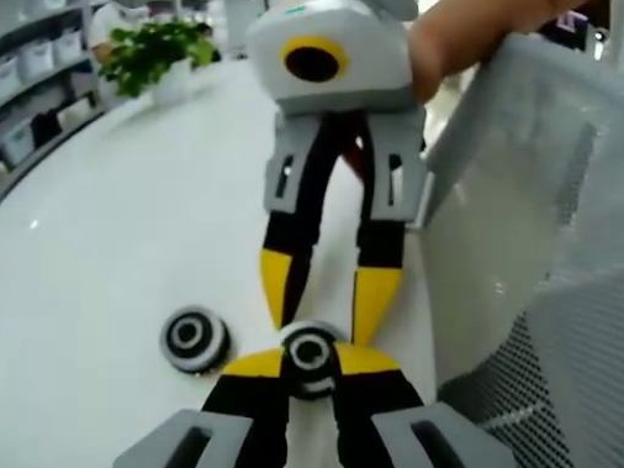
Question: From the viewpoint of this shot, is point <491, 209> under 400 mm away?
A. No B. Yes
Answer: B

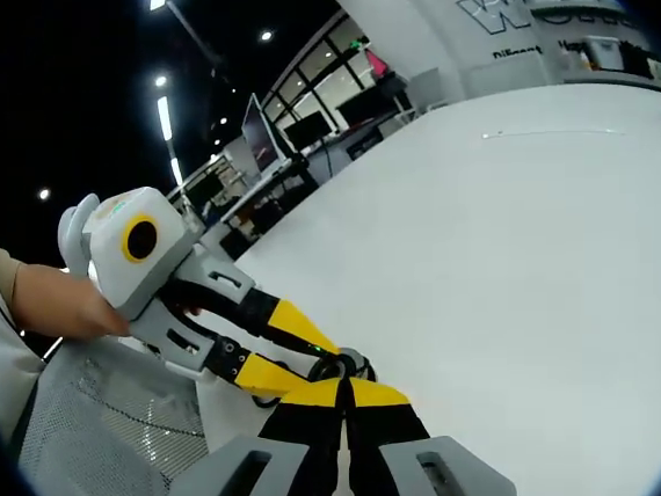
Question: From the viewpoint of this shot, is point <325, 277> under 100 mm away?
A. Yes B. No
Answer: B

